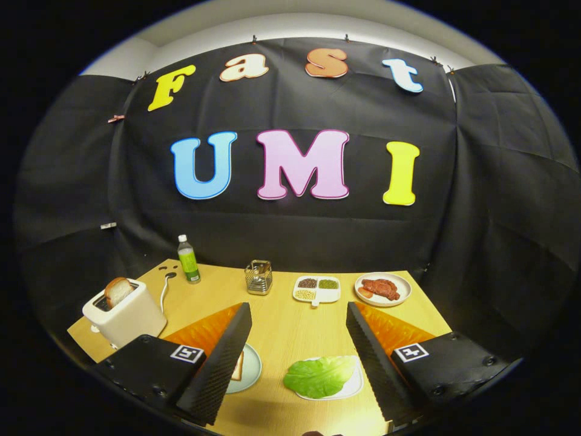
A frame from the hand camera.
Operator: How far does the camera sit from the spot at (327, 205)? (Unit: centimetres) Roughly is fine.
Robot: 78
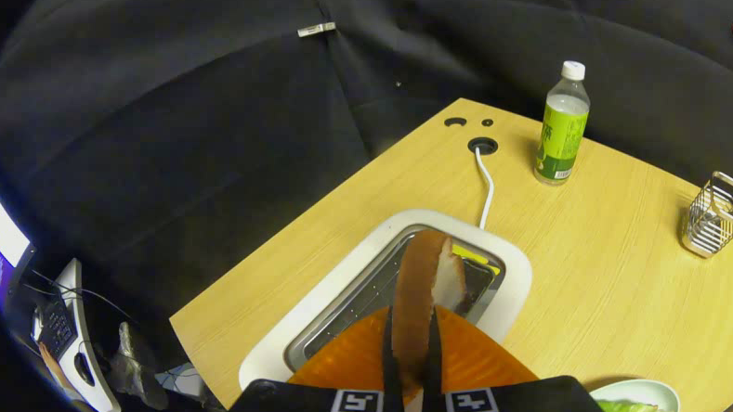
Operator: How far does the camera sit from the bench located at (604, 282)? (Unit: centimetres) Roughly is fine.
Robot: 29
